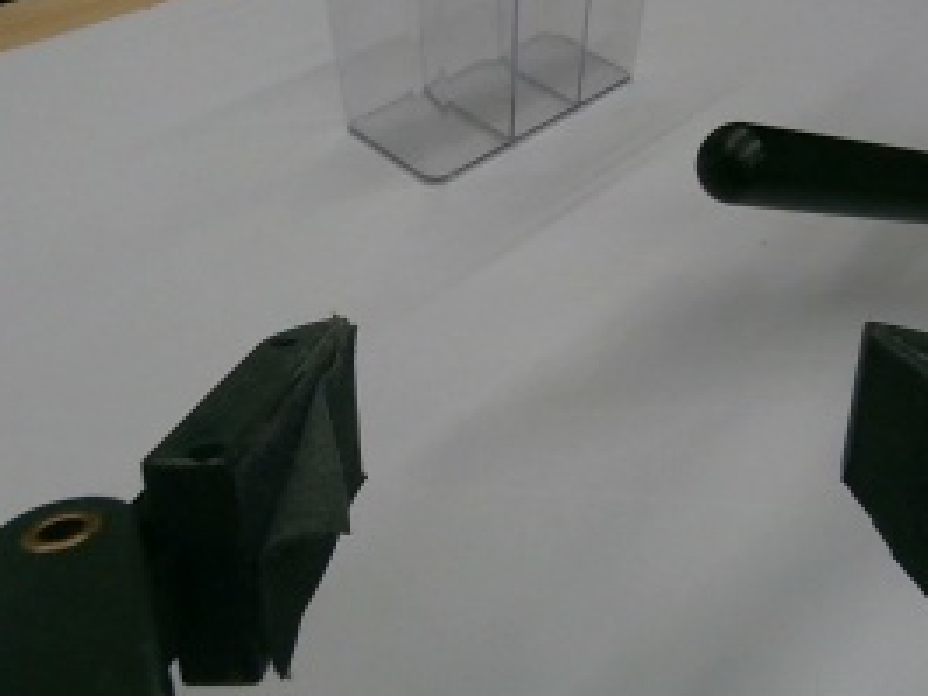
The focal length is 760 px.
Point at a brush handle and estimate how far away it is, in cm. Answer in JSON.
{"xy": [852, 180], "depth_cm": 16.0}
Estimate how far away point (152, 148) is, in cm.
30.5
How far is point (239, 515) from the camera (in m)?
0.066
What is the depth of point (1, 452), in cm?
20.7
